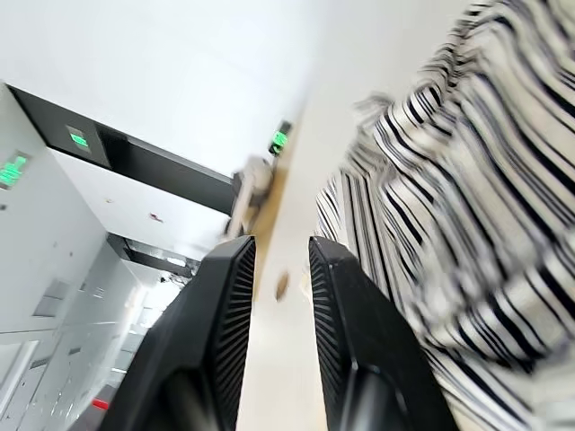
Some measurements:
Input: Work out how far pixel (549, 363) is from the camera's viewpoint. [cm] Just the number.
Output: 9.9
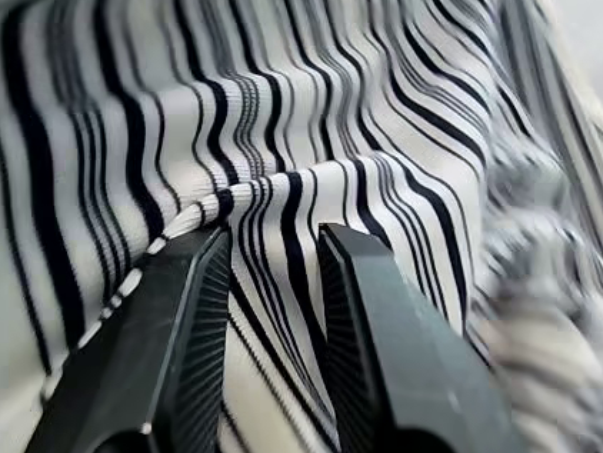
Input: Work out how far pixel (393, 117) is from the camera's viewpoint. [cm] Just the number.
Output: 14.1
